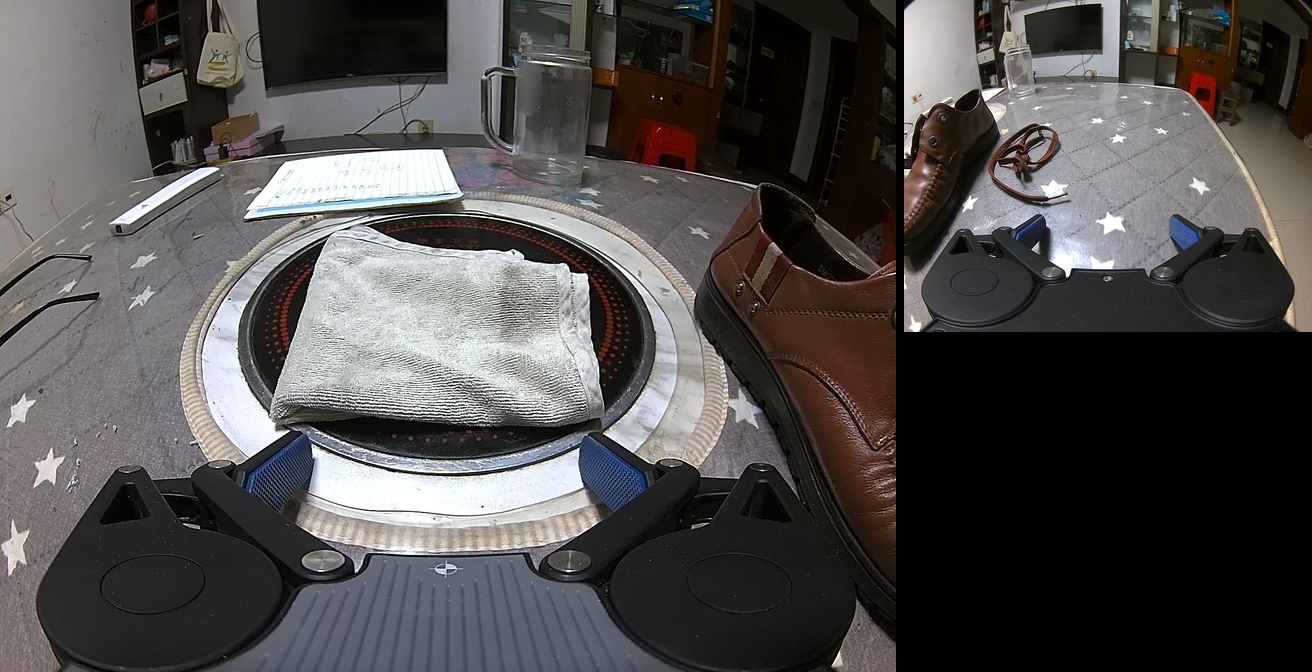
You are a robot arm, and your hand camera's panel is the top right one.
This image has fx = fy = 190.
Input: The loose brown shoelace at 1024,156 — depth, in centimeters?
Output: 20.8 cm
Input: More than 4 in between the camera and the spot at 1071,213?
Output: Yes
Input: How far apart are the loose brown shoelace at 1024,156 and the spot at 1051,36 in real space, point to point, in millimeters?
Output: 2385 mm
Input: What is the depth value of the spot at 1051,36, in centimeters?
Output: 185.1 cm
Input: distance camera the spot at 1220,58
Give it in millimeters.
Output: 1681 mm
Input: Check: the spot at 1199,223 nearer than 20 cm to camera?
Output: Yes
